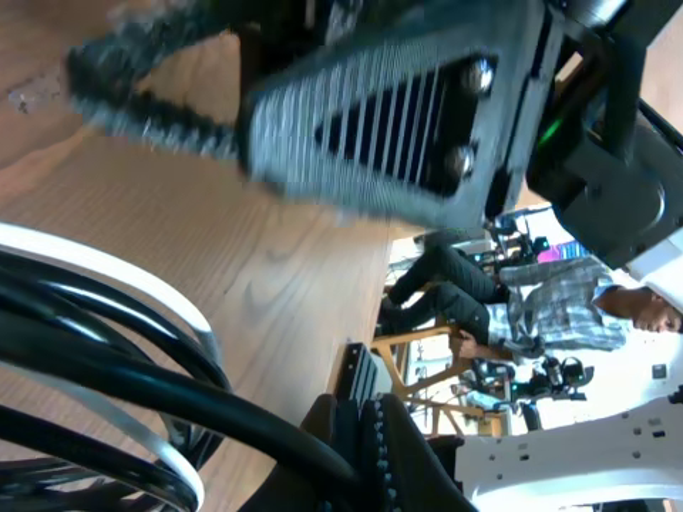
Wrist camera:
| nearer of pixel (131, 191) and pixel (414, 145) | pixel (414, 145) |
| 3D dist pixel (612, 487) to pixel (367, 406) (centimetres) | 35.1 |
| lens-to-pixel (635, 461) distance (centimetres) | 33.2 |
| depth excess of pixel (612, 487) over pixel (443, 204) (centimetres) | 21.2 |
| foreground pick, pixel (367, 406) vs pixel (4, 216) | pixel (367, 406) |
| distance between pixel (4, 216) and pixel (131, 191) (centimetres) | 9.8 |
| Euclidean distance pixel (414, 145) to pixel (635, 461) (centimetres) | 34.7 |
